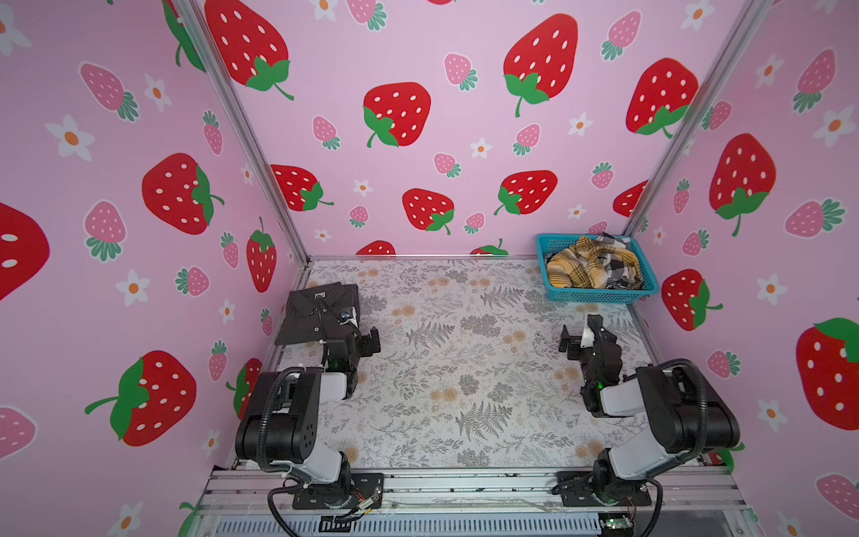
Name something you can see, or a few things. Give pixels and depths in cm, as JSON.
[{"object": "yellow plaid shirt", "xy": [578, 266], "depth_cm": 105.6}, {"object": "grey white plaid shirt", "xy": [619, 275], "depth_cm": 101.5}, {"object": "teal plastic basket", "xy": [559, 295], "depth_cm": 105.5}, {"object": "aluminium base rail", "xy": [695, 501], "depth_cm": 74.4}]
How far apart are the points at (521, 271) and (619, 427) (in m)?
0.574
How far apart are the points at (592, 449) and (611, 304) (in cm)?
48.9
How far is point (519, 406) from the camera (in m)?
0.883
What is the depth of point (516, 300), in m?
1.115
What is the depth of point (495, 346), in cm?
100.0
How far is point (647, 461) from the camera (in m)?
0.558
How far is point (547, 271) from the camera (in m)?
1.053
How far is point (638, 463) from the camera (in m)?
0.582
